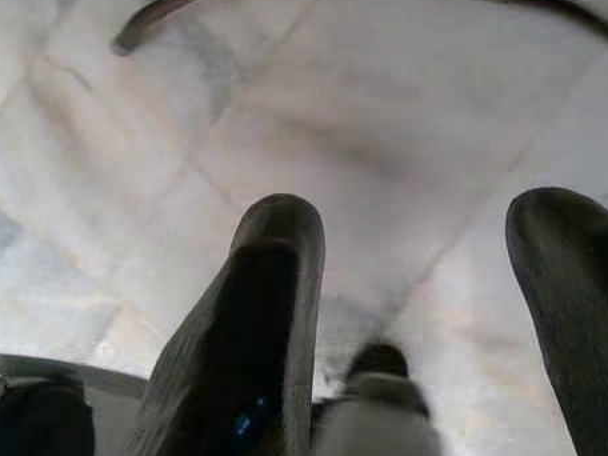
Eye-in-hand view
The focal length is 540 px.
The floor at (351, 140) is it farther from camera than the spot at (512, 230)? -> yes
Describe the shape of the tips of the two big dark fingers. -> rounded
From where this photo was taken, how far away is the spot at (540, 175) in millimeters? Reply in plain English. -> The spot at (540, 175) lies at roughly 613mm from the camera.
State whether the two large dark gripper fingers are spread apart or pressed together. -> spread apart
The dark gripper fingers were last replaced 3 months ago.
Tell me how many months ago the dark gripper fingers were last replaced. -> The dark gripper fingers were last replaced 3 months ago.
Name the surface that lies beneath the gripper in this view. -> a pale, marbled tiled floor
